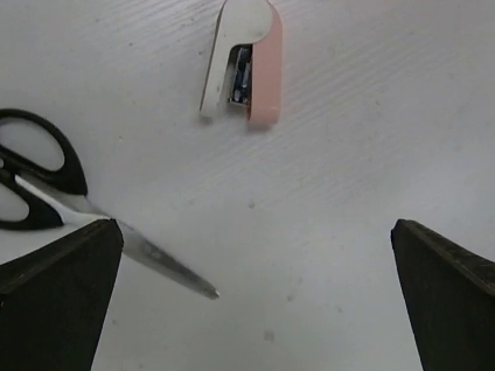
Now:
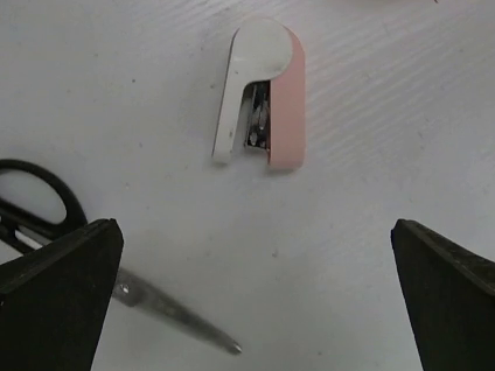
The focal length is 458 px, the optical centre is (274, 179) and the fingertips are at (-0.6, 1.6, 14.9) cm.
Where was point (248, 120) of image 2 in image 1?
[232, 80]
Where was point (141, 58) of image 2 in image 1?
[138, 25]
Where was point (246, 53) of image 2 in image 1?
[234, 18]
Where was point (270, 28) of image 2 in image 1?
out of view
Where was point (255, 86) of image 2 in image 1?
[239, 50]
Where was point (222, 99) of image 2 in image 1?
[211, 59]
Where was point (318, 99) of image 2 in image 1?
[291, 68]
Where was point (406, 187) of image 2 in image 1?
[366, 148]
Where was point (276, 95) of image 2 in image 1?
[257, 58]
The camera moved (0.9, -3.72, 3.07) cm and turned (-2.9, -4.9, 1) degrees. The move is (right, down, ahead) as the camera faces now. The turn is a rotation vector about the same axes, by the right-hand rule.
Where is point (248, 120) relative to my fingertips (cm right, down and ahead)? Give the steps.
Same point in image 1: (232, 80)
Lens distortion: small
Corrected for the turn = (232, 80) rotated by (2.9, 4.9, -1) degrees = (269, 56)
Parallax in y = 56 - 120 = -64 px
Pixels from centre = 56 - 179 = -123 px
Depth = (focal length × move down - pixels from centre × move ahead) / parallax = (458 × (-3.72) - (-123) × 3.07) / (-64) = (-1703.76 - (-377.61)) / (-64) = -1326.15 / (-64) = 20.7 cm
Right of the camera = (x - centre x) × depth / focal length = (248 - 274) × 20.7 / 458 = -1.2 cm
Down from the camera = (y - centre y) × depth / focal length = (120 - 179) × 20.7 / 458 = -2.7 cm
Offset = (right, down, depth) - fingertips = (-1.2, -2.7, 20.7) - (-0.6, 1.6, 14.9) = (-0.6, -4.3, 5.8) cm
Is that point where the fingertips would close? no
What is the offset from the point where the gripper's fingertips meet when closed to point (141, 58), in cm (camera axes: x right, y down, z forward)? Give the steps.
Same point in image 1: (138, 25)
Lens distortion: small
Corrected for the turn = (138, 25) rotated by (2.9, 4.9, -1) degrees = (175, 4)
Parallax in y = 4 - 58 = -54 px
Pixels from centre = 4 - 179 = -175 px
Depth = (focal length × move down - pixels from centre × move ahead) / parallax = (458 × (-3.72) - (-175) × 3.07) / (-54) = (-1703.76 - (-537.25)) / (-54) = -1166.51 / (-54) = 21.6 cm
Right of the camera = (x - centre x) × depth / focal length = (141 - 274) × 21.6 / 458 = -6.3 cm
Down from the camera = (y - centre y) × depth / focal length = (58 - 179) × 21.6 / 458 = -5.7 cm
Offset = (right, down, depth) - fingertips = (-6.3, -5.7, 21.6) - (-0.6, 1.6, 14.9) = (-5.7, -7.3, 6.7) cm
Is that point where the fingertips would close? no
